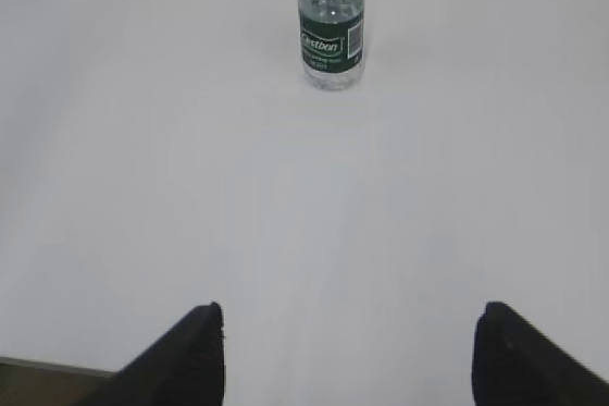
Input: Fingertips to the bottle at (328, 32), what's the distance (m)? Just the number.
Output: 0.372
